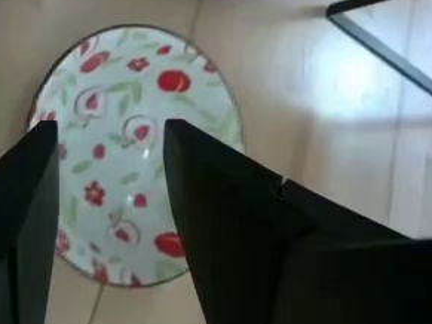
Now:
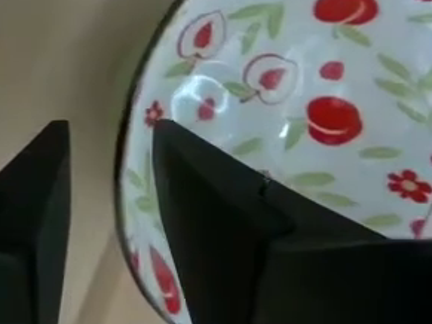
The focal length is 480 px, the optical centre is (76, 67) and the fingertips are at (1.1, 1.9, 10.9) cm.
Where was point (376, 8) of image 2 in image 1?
[188, 80]
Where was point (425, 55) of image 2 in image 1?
[221, 106]
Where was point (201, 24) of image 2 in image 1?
[88, 94]
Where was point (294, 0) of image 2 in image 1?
[145, 79]
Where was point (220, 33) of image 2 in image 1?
[103, 101]
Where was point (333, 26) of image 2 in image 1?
[171, 94]
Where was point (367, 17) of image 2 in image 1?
[186, 86]
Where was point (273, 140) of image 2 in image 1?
[146, 173]
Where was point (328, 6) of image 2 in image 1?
[165, 82]
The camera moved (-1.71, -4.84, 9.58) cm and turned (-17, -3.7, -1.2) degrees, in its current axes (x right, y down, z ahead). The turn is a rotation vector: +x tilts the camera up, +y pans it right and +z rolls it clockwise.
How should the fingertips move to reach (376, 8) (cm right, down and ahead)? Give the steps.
Same point in image 1: (188, 80)
Lens distortion: small
Without the rotation = (188, 80) rotated by (17, 3.7, 1.2) degrees = (227, -64)
Shift in x = 227 - 376 = -149 px
Pixels from centre = 227 - 76 = 151 px
Depth = (focal length × move right - pixels from centre × move ahead) / shift = (480 × (-1.71) - 151 × 9.58) / (-149) = (-820.8 - 1446.58) / (-149) = -2267.38 / (-149) = 15.2 cm
Right of the camera = (x - centre x) × depth / focal length = (376 - 76) × 15.2 / 480 = 9.5 cm
Down from the camera = (y - centre y) × depth / focal length = (8 - 67) × 15.2 / 480 = -1.9 cm
Offset = (right, down, depth) - fingertips = (9.5, -1.9, 15.2) - (1.1, 1.9, 10.9) = (8.4, -3.8, 4.3) cm
Is that point where the fingertips would close? no
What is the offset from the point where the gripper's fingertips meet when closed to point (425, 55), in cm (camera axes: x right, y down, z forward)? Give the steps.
Same point in image 1: (221, 106)
Lens distortion: small
Without the rotation = (221, 106) rotated by (17, 3.7, 1.2) degrees = (260, -35)
Shift in x = 260 - 425 = -165 px
Pixels from centre = 260 - 76 = 184 px
Depth = (focal length × move right - pixels from centre × move ahead) / shift = (480 × (-1.71) - 184 × 9.58) / (-165) = (-820.8 - 1762.72) / (-165) = -2583.52 / (-165) = 15.7 cm
Right of the camera ≈ 11.6 cm
Down from the camera ≈ -0.4 cm
Offset = (right, down, depth) - fingertips = (11.6, -0.4, 15.7) - (1.1, 1.9, 10.9) = (10.5, -2.3, 4.8) cm
Is that point where the fingertips would close? no
